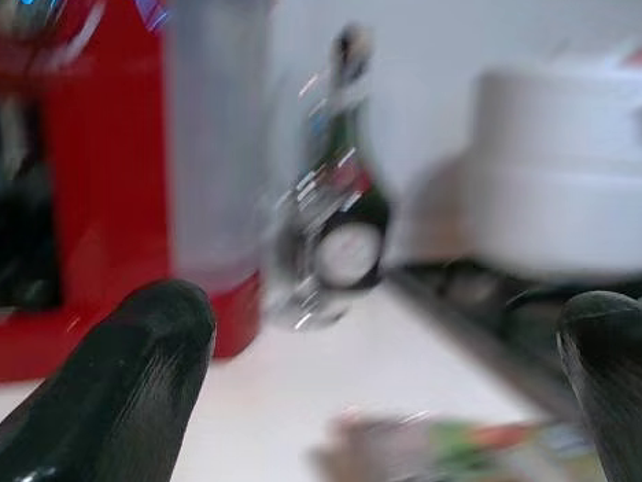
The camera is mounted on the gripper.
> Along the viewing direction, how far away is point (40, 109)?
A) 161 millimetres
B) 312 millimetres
B
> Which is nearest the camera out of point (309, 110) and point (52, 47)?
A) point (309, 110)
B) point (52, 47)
B
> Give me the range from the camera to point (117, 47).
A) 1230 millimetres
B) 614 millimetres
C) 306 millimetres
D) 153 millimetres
C
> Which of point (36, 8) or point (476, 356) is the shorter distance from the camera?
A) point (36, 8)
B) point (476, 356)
A
